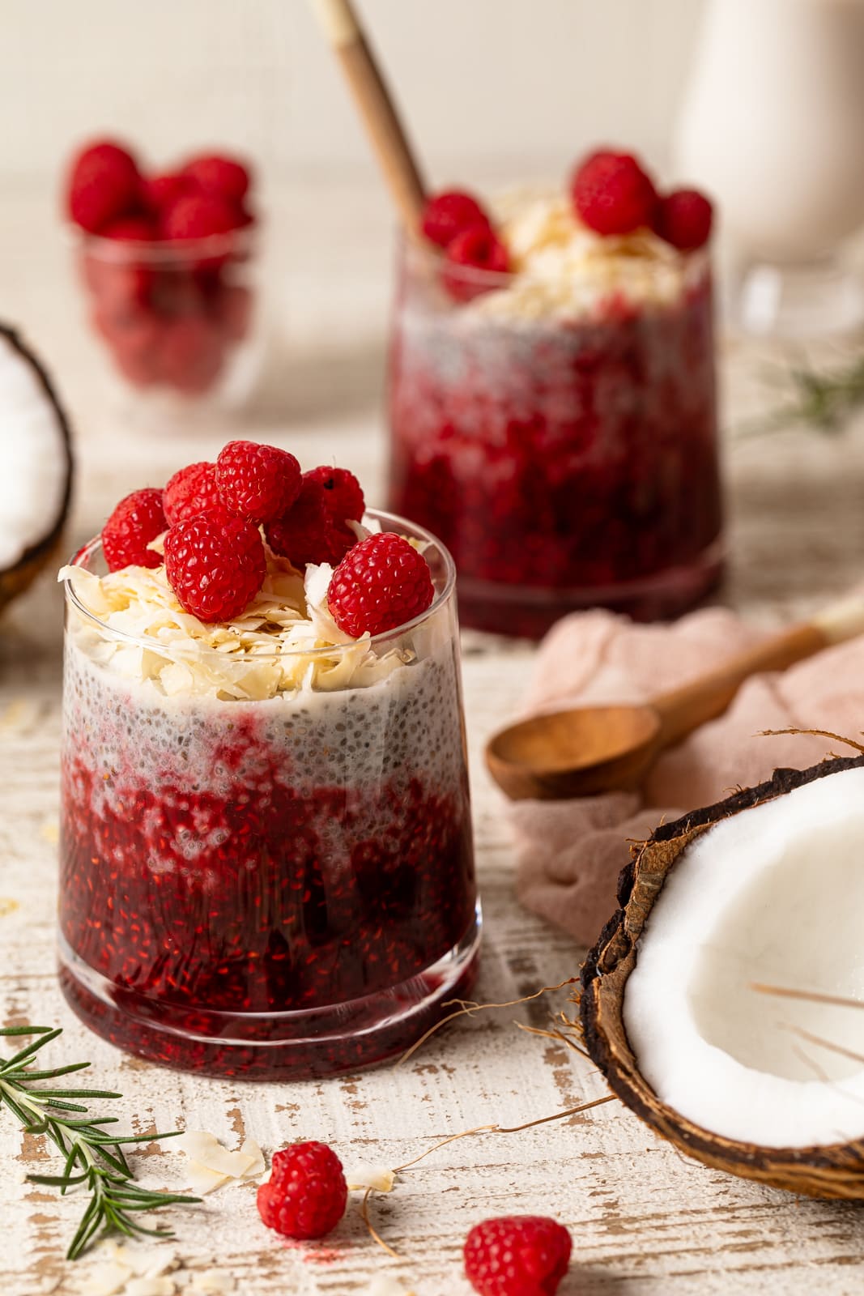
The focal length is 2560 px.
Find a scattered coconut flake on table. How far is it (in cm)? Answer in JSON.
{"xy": [219, 1160], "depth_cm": 49.1}
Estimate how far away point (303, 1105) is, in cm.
51.0
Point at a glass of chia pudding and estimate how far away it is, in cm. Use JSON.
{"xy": [261, 818], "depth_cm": 48.7}
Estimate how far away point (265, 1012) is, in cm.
50.3
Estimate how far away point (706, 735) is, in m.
0.61
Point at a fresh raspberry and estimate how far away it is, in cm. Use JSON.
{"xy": [214, 564], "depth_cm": 47.6}
